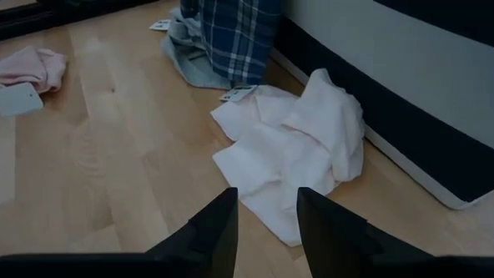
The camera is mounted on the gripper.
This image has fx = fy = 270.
Lining my fingers up with the white tag at pixel (16,99) takes a sideways move of 300 millimeters left.
Lining my fingers up with the cloth at pixel (298,149) takes a sideways move of 39 millimeters right.
The approach-axis offset between the TCP and the white tag at pixel (16,99) is 248 millimeters.
The approach depth from the fingertips to the cloth at pixel (298,149) is about 132 millimeters.
